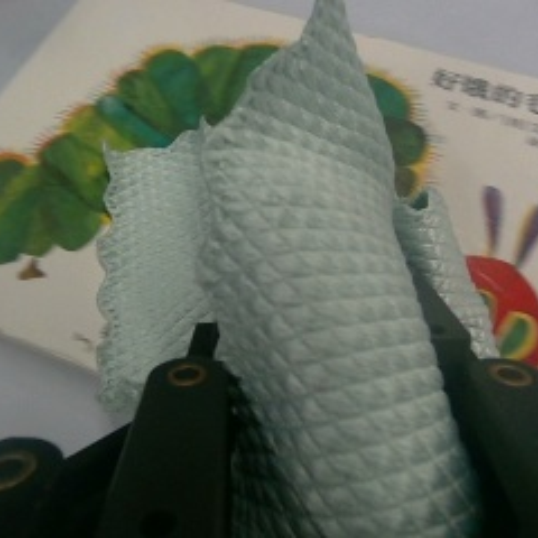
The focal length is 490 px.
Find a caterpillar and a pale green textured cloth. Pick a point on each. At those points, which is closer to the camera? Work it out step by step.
Caterpillar: at (32, 196), depth ≈ 13.4 cm
Pale green textured cloth: at (254, 240), depth ≈ 6.9 cm
Compare the depths: 6.9 < 13.4
Answer: pale green textured cloth
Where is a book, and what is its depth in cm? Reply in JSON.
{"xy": [501, 135], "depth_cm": 14.0}
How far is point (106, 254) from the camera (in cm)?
11.0
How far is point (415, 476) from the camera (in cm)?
6.0
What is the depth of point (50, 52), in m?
0.16
